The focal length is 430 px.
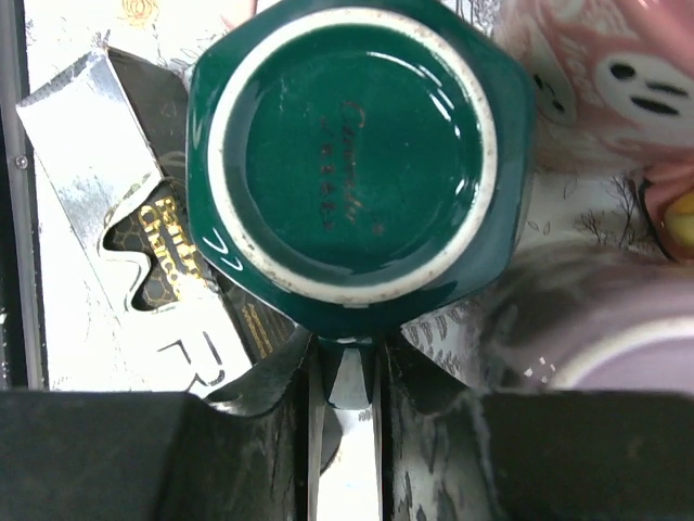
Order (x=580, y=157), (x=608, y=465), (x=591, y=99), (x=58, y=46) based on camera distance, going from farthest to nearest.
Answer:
(x=58, y=46), (x=580, y=157), (x=591, y=99), (x=608, y=465)

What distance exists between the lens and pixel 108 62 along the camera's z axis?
15.4cm

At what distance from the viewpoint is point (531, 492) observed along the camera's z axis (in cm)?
2.9

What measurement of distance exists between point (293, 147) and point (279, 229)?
0.57 inches

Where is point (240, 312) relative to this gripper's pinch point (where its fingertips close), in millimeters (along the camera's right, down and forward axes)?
(-41, -1, 16)

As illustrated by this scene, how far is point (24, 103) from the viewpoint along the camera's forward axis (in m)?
0.163

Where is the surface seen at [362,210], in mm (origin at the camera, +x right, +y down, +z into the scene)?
(2, -10, 75)

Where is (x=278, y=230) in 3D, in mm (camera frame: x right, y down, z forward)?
(-13, -6, 75)

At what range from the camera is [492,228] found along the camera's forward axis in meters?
0.076

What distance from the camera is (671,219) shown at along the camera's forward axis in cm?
13.8

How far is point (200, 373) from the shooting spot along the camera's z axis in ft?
0.536

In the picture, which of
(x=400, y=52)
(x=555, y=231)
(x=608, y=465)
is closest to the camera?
(x=608, y=465)

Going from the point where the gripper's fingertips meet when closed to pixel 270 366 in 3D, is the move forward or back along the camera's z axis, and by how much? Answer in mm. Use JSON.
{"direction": "back", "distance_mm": 56}

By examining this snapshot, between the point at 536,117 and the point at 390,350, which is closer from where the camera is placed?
the point at 536,117

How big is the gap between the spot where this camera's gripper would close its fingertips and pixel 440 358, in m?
0.060

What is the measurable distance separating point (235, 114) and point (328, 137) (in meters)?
0.015

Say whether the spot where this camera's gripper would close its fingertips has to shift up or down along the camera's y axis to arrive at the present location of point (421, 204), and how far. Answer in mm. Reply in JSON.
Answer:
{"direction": "up", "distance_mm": 30}

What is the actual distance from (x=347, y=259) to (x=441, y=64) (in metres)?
0.036

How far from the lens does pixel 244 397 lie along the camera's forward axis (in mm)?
74

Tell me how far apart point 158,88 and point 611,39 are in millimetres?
161

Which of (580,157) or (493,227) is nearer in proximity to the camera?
(493,227)

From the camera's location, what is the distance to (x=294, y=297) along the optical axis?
7.8cm

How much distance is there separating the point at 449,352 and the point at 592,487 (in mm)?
160

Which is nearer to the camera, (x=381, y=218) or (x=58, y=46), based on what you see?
(x=381, y=218)

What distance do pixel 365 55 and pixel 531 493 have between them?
0.064 meters

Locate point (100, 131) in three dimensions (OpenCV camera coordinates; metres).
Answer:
(-0.094, -0.050, 0.158)

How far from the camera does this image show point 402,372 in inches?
3.48
